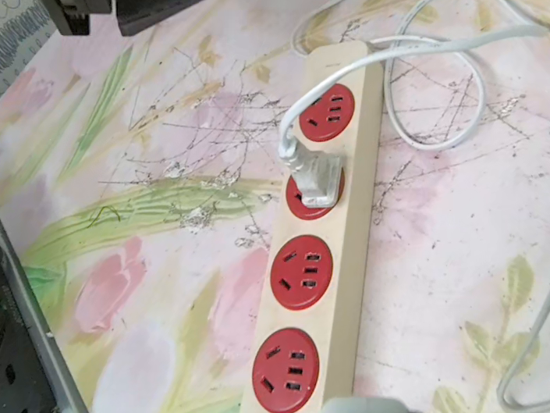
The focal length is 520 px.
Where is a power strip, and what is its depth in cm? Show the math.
Location: (317, 259)
Opposite edges: (262, 293), (359, 311)
Apparent span = sqrt((359 - 262)^2 + (311 - 293)^2) = 99 px
Actual span ≈ 5.3 cm
Depth = focal length * actual span / apparent span = 520 * 5.3 / 99 = 27.8 cm
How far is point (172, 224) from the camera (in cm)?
37.4
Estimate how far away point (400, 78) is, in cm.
34.1
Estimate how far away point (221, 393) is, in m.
0.299
